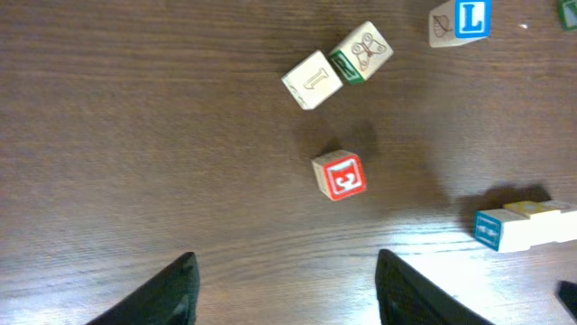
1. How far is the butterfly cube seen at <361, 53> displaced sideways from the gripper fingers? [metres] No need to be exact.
right: 0.05 m
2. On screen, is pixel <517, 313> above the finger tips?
no
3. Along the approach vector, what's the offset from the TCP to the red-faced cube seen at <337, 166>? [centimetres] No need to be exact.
13 cm
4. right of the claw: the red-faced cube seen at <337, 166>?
yes
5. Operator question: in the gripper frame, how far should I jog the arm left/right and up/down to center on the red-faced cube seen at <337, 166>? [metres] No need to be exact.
right: 0.04 m, down: 0.03 m
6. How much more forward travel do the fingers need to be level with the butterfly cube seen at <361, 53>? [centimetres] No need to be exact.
16 cm
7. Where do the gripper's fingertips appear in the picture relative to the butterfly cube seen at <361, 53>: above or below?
below
